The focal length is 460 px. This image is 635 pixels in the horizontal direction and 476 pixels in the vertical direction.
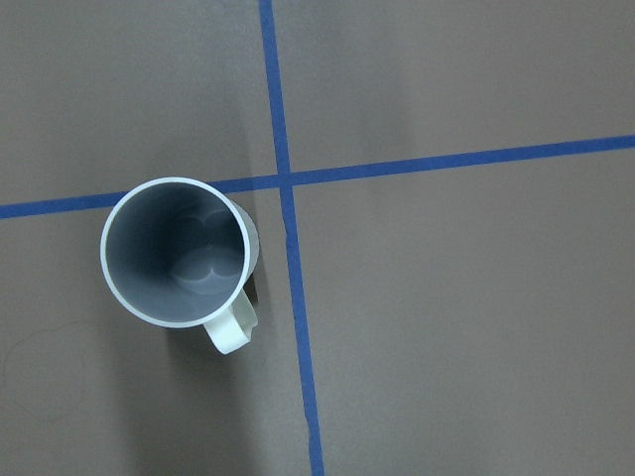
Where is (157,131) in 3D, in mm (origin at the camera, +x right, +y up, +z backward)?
(-122, 80, -348)

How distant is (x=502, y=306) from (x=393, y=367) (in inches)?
3.88

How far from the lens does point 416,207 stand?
35.8 centimetres

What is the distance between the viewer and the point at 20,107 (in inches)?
13.50

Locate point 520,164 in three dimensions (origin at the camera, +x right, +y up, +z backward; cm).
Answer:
(15.8, 5.7, -36.0)

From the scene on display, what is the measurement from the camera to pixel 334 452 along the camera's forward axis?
0.360 m

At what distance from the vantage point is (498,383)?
0.364 meters

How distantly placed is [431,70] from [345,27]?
74 mm

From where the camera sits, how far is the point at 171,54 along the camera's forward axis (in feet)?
1.136

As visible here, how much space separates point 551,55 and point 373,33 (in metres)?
0.140

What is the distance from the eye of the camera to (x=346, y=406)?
0.360 metres

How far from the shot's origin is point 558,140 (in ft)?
1.181

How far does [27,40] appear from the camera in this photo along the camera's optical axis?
34.2 cm

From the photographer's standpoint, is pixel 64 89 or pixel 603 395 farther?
pixel 603 395

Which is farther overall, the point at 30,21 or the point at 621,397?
the point at 621,397

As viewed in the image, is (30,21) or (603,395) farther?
(603,395)

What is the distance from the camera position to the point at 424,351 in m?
0.361

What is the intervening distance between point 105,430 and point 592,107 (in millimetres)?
456

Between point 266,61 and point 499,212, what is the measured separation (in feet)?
0.705

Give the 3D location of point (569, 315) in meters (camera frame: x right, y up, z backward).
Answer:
(0.199, -0.063, -0.365)

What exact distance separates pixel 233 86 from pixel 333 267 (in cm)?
15.8
